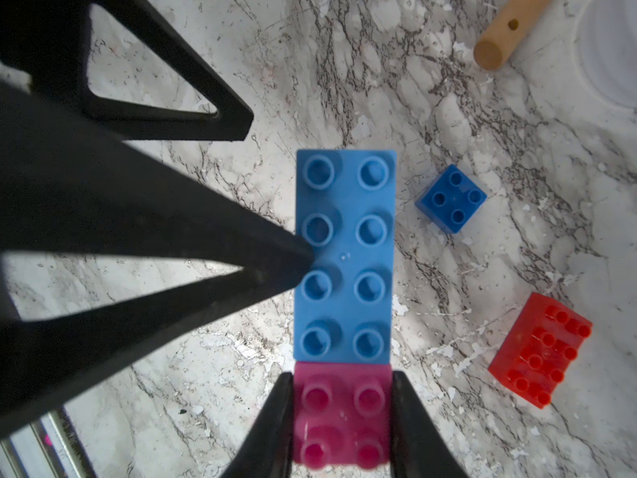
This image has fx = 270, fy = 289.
- please estimate depth for the surface at x=598, y=96
- ~18 cm
- please estimate depth for the surface at x=194, y=90
- ~21 cm
- please estimate depth for the surface at x=596, y=283
- ~18 cm
- please estimate depth for the surface at x=490, y=226
- ~19 cm
- please estimate depth for the surface at x=263, y=446
- ~7 cm
- please estimate depth for the surface at x=401, y=459
- ~7 cm
